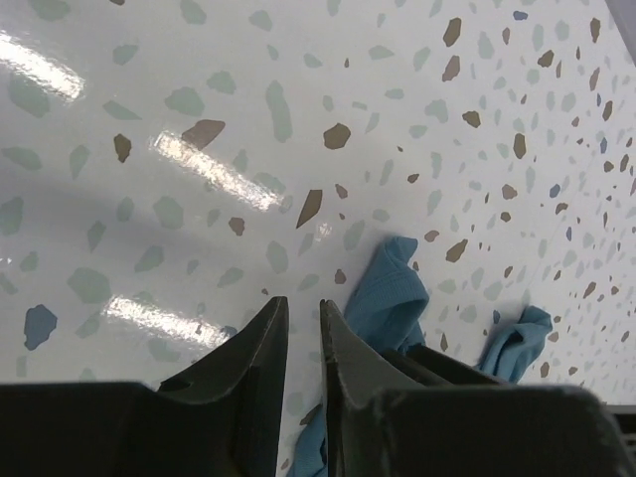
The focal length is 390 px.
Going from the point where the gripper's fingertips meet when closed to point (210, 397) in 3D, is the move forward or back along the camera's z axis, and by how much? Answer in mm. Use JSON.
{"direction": "back", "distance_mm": 86}

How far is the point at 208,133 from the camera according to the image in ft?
0.641

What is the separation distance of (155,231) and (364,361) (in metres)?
0.146

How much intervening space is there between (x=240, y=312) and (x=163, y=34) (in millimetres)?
148

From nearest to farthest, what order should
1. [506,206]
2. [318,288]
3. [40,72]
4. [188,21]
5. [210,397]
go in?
[210,397]
[40,72]
[188,21]
[318,288]
[506,206]

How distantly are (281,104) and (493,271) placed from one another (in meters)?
0.231

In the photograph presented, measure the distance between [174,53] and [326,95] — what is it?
0.273 feet

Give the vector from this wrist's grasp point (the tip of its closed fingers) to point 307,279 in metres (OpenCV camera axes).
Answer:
(-0.002, -0.001, 0.095)

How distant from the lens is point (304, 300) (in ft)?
0.806

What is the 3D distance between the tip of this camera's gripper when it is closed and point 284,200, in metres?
0.091

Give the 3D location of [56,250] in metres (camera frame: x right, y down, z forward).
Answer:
(-0.122, 0.004, 0.175)

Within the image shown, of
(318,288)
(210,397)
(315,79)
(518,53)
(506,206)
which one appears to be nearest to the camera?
(210,397)

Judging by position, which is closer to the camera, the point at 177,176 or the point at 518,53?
the point at 177,176

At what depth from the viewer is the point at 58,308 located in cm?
18.0

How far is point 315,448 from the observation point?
0.861 ft

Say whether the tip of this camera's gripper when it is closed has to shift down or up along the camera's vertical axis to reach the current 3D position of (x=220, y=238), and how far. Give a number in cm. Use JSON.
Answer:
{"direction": "up", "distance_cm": 2.6}

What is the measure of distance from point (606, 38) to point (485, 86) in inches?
6.24

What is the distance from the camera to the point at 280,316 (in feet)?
0.395

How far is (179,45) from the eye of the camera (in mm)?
181

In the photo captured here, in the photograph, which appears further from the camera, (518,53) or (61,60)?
(518,53)

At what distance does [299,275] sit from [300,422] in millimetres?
107

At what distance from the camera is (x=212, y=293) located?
0.215 metres

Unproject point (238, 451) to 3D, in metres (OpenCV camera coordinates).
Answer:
(-0.013, 0.031, 0.057)

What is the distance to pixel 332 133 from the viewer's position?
0.229 m

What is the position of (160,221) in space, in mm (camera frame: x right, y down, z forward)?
(-82, -10, 194)

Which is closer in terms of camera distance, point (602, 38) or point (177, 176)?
point (177, 176)

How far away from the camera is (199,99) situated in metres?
0.190
